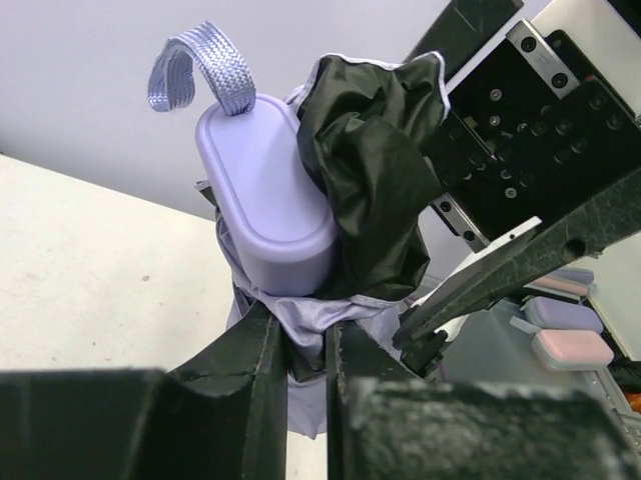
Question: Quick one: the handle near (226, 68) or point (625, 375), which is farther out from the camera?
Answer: point (625, 375)

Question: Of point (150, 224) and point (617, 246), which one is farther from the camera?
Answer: point (617, 246)

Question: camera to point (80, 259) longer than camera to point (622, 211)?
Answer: Yes

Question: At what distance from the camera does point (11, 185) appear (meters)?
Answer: 0.700

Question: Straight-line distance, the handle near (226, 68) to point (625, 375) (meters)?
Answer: 2.572

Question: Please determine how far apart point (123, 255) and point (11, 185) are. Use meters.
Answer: 0.224

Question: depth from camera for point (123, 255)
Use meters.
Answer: 0.676

